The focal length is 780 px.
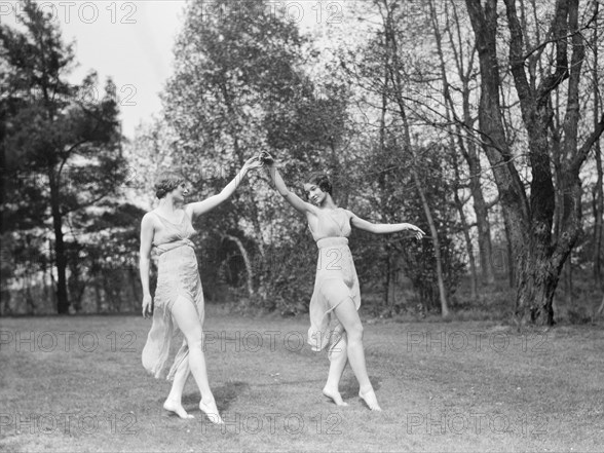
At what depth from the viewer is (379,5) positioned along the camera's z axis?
23.6 meters

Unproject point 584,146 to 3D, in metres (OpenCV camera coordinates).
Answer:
(6.06, -1.72, 16.62)

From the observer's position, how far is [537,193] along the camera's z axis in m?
16.8

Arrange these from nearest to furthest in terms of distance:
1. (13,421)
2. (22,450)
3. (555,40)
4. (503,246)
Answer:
(22,450) < (13,421) < (555,40) < (503,246)

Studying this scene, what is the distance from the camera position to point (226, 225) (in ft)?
104

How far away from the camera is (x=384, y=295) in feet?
86.6

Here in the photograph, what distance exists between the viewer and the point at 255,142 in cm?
2867

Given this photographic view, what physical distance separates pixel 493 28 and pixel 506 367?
8.61 m

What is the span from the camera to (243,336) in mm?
17969

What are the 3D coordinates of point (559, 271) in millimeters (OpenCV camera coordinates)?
(5576, 979, 16812)

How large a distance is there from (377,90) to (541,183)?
14.5ft

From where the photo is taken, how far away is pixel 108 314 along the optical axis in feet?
112

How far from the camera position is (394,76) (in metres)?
22.1

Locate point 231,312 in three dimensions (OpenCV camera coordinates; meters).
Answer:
(-2.66, 3.27, 29.36)

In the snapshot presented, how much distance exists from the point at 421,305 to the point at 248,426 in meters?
16.3

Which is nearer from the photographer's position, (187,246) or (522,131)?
(187,246)

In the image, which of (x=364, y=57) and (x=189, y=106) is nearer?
(x=364, y=57)

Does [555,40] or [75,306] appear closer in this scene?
[555,40]

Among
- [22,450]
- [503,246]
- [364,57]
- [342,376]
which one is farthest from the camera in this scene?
[503,246]

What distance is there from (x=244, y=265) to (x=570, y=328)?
56.1ft

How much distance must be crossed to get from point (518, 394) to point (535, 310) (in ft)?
25.4

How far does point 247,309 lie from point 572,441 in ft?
70.9

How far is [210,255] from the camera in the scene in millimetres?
33438
